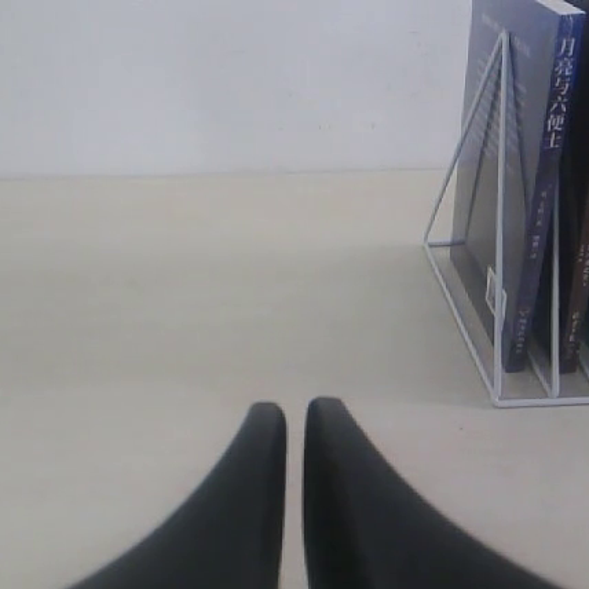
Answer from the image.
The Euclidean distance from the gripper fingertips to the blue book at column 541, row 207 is 0.300 meters.
